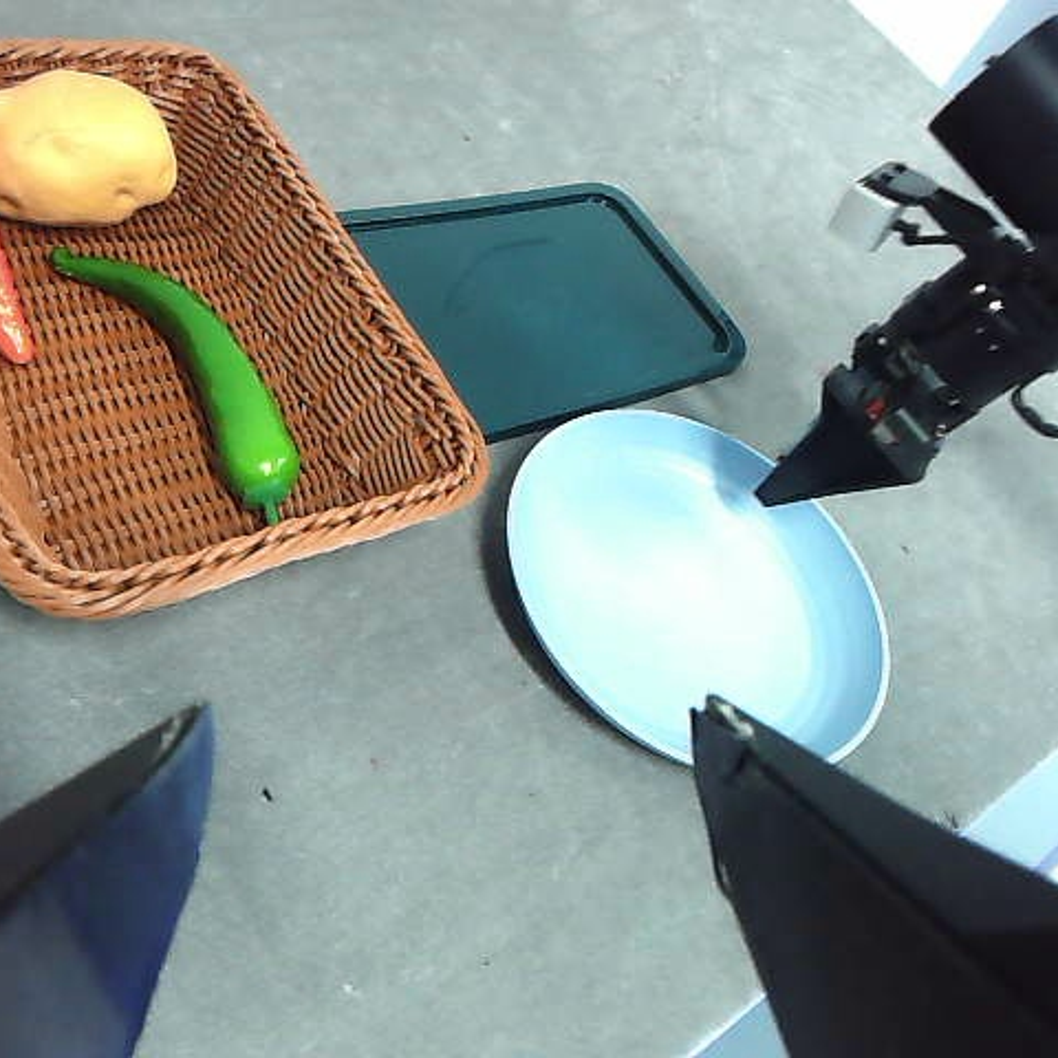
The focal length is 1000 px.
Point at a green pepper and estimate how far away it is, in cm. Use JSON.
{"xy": [256, 446], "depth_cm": 39.8}
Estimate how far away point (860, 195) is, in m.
0.419
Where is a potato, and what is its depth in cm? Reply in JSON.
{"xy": [71, 148], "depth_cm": 42.7}
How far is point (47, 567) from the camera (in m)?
0.315
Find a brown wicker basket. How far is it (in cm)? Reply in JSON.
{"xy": [95, 505], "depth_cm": 39.4}
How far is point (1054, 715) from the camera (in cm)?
53.7
